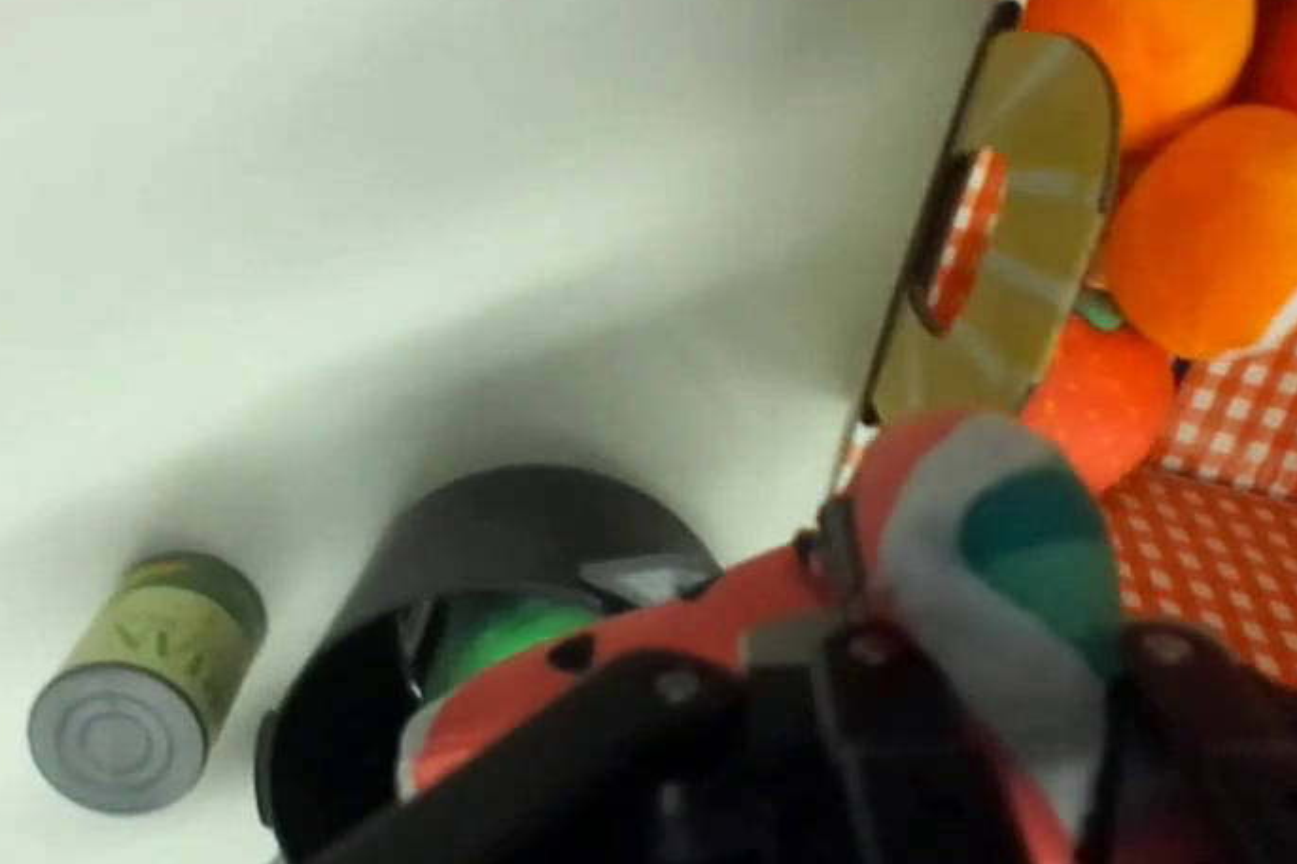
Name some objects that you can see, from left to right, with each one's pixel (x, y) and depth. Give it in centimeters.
green toy can: [133, 715]; 34.5 cm
red plush fruit: [1105, 397]; 33.2 cm

